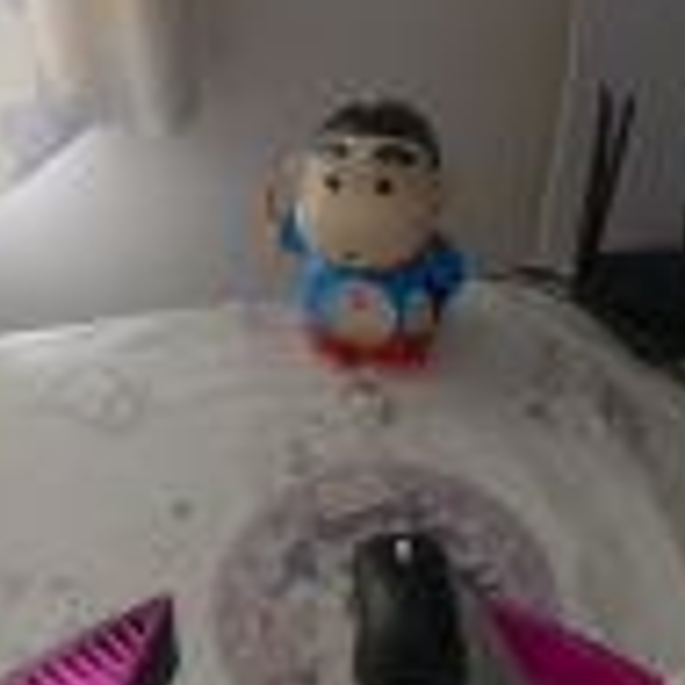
The depth at the spot at pixel (x=659, y=75) is seventy centimetres.
Of the pair the spot at pixel (x=392, y=638) and the spot at pixel (x=356, y=270), the one farther out is the spot at pixel (x=356, y=270).
From the viewpoint of this photo, the spot at pixel (x=118, y=594) is thirty-eight centimetres away.
Depth-wise, of the spot at pixel (x=75, y=169) and the spot at pixel (x=378, y=616), the nearer is the spot at pixel (x=378, y=616).
The distance between the lens and the spot at pixel (x=674, y=594) is thirty-eight centimetres.
